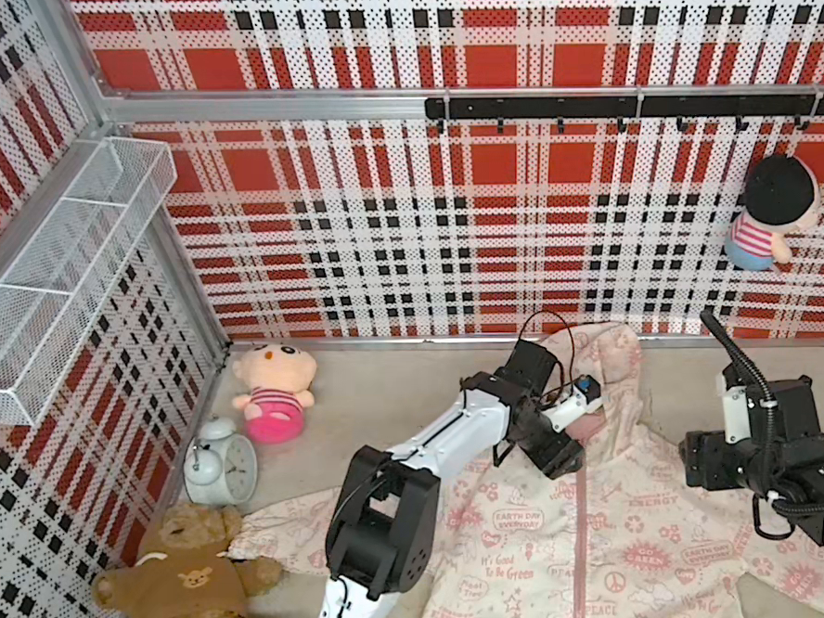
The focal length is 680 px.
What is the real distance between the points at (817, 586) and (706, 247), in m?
0.568
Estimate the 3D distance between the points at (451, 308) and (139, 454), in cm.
56.3
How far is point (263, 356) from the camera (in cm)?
109.6
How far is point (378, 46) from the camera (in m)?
0.871
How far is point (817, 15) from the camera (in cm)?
84.9
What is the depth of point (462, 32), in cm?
85.9
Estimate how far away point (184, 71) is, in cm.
89.6
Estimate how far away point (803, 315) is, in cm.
124.1
